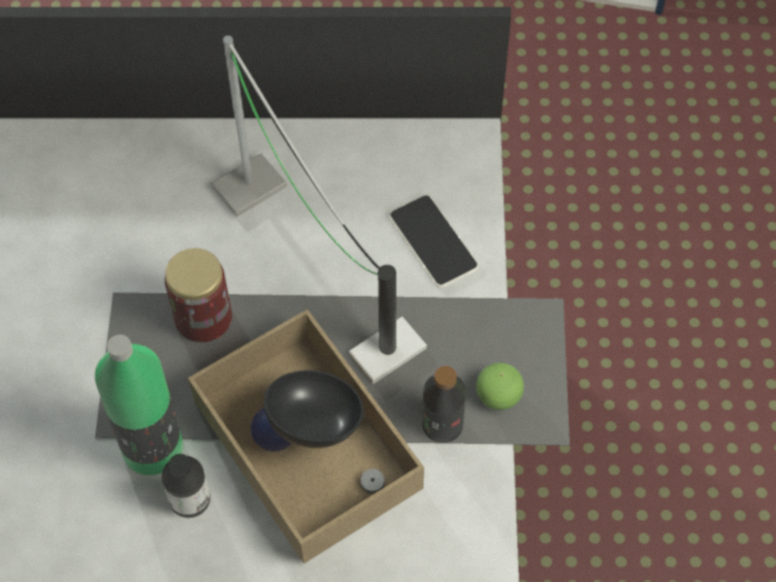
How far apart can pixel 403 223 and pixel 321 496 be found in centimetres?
46.7

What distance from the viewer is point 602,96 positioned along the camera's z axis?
3.566 metres

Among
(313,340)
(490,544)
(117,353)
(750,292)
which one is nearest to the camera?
(117,353)

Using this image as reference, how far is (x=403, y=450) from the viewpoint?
217.0 cm

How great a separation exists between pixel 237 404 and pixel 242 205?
1.112 ft

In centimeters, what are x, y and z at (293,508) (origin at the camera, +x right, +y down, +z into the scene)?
(-13.3, 30.5, 218.4)

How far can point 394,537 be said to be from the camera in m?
2.167

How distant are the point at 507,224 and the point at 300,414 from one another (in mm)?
1300

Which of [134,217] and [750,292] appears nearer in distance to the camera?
[134,217]

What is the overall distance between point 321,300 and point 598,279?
111.3cm

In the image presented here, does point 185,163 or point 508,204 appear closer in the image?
point 185,163

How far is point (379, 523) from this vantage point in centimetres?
217.8

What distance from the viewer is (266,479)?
86.86 inches

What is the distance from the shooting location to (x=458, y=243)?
239.7 centimetres

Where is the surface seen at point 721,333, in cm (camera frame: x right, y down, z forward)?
(69.6, 8.8, 325.7)

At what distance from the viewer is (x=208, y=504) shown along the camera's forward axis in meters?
2.187

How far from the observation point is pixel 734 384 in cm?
319.6
